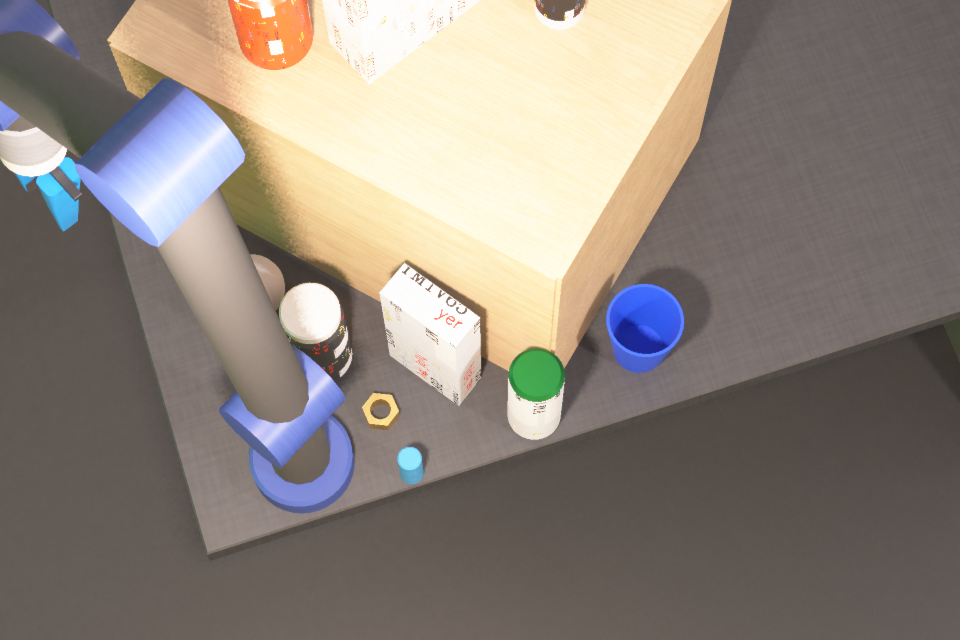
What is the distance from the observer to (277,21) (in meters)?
1.572

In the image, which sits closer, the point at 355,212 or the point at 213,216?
the point at 213,216

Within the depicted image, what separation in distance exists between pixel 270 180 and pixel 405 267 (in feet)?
0.510

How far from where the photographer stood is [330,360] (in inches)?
71.61

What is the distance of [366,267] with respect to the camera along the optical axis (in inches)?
72.24

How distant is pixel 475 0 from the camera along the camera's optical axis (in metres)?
1.671

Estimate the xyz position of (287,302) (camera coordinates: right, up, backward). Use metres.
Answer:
(-0.183, 0.017, -1.769)

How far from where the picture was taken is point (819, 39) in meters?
2.010

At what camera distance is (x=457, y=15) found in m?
1.669

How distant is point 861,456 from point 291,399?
132.1 centimetres

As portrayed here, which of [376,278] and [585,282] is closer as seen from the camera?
[585,282]

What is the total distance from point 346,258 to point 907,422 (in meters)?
1.173

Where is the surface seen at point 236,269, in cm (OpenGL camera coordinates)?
(-17.9, 3.7, -136.9)

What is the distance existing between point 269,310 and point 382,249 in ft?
1.008

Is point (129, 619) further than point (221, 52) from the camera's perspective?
Yes

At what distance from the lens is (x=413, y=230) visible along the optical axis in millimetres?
1667

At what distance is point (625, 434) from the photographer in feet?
8.905
